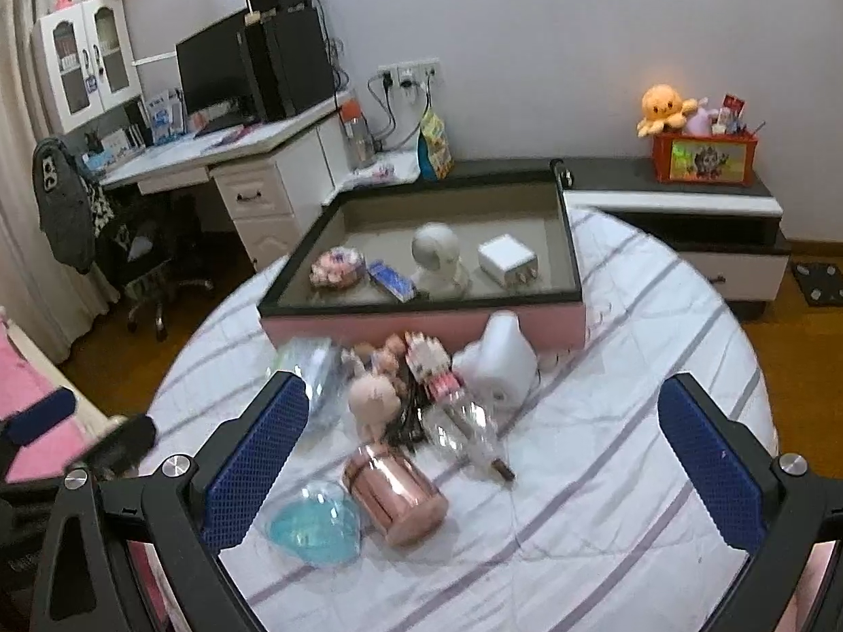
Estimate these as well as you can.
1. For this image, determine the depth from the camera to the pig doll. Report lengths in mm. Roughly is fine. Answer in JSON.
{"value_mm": 273}
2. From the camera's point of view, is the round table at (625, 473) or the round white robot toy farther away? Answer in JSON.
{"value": "round white robot toy"}
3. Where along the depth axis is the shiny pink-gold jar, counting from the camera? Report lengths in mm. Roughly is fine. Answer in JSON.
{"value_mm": 204}
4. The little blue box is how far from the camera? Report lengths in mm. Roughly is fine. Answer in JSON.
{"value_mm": 405}
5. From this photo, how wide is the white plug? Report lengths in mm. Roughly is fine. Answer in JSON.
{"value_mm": 62}
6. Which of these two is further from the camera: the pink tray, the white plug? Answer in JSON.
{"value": "white plug"}
